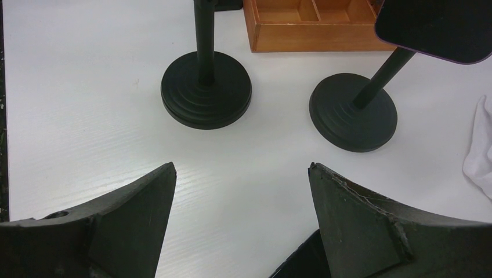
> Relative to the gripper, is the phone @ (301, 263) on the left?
Nope.
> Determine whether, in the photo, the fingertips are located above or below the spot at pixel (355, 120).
Below.
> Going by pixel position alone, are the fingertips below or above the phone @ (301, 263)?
Above.
